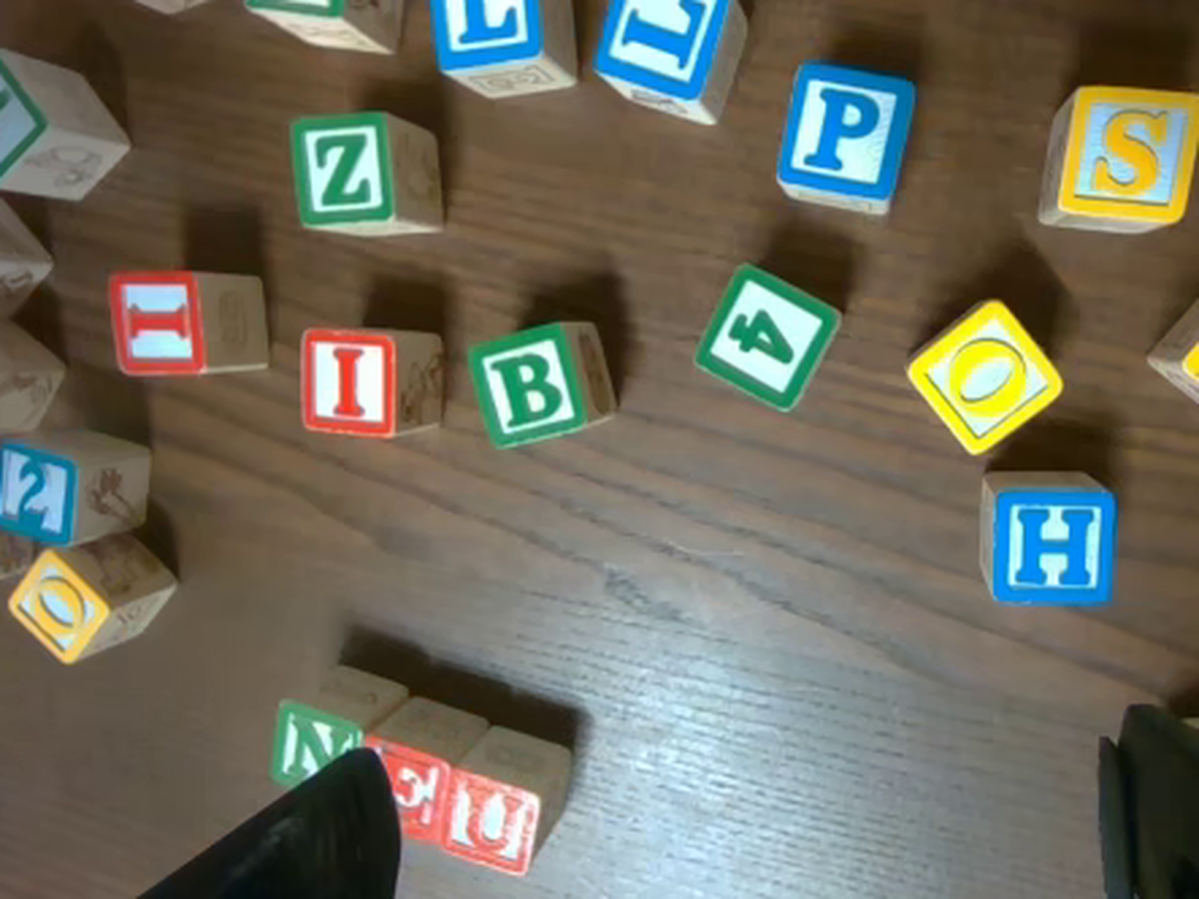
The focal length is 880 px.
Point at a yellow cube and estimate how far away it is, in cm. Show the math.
Position in the image: (983, 375)
Edges: (947, 329), (1021, 423)
Span in the image = sqrt((1021 - 947)^2 + (423 - 329)^2) = 120 px
Physical span ≈ 3.1 cm
Distance from the camera = focal length * physical span / span in the image = 880 * 3.1 / 120 = 22.7 cm
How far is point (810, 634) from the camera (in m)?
0.28
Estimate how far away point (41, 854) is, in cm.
34.7
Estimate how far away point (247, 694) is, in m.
0.32
